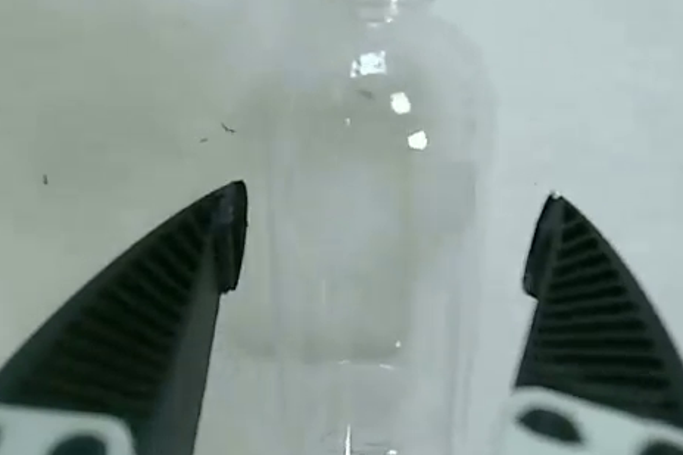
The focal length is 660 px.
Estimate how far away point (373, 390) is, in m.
0.176
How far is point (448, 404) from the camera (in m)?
0.178
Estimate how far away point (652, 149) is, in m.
0.156
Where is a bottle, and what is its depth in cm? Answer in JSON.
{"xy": [376, 145], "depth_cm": 15.4}
